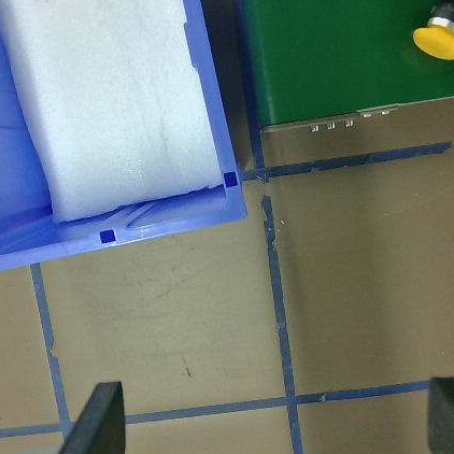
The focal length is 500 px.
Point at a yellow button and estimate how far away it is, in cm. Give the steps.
Location: (437, 41)
Endpoints: (432, 55), (446, 28)
Span in the image = √((446 - 432)² + (55 - 28)²) = 30 px
Physical span ≈ 2.4 cm
Depth = focal length · physical span / span in the image = 500 · 2.4 / 30 = 40.0 cm
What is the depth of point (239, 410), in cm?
52.5
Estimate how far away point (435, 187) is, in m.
0.487
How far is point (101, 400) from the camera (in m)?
0.132
